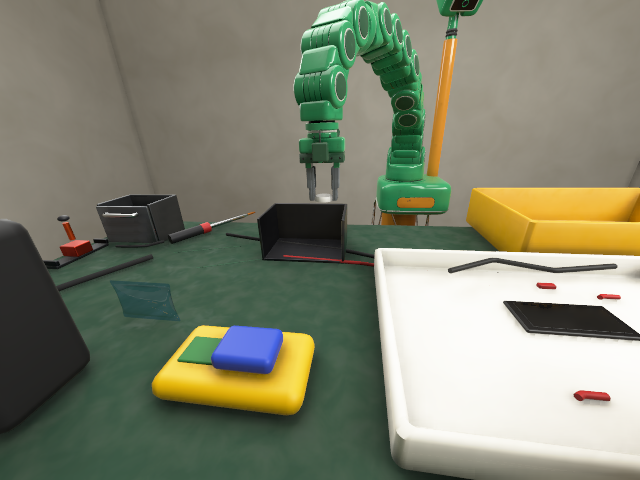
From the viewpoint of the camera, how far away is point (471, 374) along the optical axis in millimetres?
383

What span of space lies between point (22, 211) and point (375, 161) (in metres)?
2.842

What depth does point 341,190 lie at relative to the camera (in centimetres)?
273.7

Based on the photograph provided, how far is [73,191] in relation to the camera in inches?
86.63

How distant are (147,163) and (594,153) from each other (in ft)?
14.480

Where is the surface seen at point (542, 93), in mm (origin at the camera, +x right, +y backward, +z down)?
(1861, -2171, -1225)

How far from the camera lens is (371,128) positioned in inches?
96.93

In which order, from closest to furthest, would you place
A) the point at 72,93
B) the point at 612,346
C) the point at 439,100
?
the point at 612,346
the point at 439,100
the point at 72,93

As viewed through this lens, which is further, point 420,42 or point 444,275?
point 420,42

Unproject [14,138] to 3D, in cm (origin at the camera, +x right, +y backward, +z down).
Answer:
(-213.7, -181.6, -71.0)

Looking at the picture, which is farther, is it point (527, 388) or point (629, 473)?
point (527, 388)

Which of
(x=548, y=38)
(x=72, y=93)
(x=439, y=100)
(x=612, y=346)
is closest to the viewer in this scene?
(x=612, y=346)

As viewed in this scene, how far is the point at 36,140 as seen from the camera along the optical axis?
1940 mm

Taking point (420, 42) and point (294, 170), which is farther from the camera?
point (294, 170)

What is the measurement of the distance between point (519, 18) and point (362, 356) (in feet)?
9.447

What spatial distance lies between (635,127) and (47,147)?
4756 mm

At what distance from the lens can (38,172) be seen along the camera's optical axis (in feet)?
6.421

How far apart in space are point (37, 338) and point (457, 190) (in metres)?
2.891

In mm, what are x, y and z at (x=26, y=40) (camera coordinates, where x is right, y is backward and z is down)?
(-2109, -1866, -1434)

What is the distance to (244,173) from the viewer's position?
281.6 cm

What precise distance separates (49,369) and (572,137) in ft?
11.087

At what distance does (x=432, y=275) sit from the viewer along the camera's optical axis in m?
0.637

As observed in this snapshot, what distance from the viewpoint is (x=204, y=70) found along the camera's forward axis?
8.106ft
